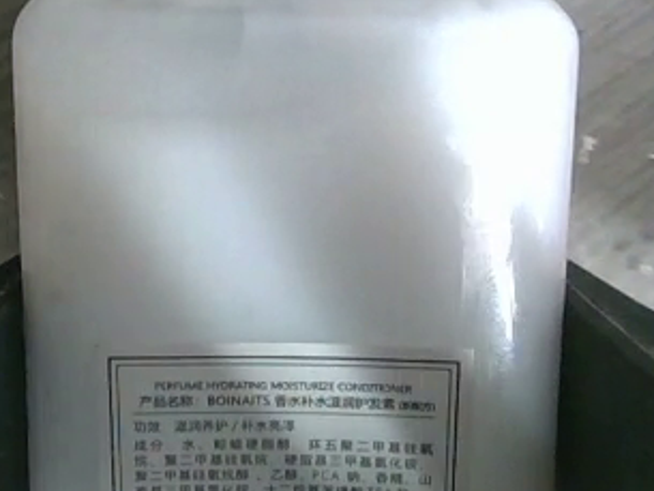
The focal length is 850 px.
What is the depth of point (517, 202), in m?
0.099
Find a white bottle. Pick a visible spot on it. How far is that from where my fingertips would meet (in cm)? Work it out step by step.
Where the fingertips would meet: at (293, 260), depth ~ 14.9 cm
White bottle: at (296, 155), depth ~ 9.6 cm
Ahead = object depth - fingertip depth = 9.6 - 14.9 = -5.3 cm
Right of the fingertips ~ 0.1 cm
Down from the fingertips ~ -1.8 cm
Total distance = sqrt(ahead**2 + right**2 + down**2) = sqrt((-5.3)**2 + 0.1**2 + (-1.8)**2) = 5.6 cm
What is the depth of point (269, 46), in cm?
9.6
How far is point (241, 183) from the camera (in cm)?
9.7
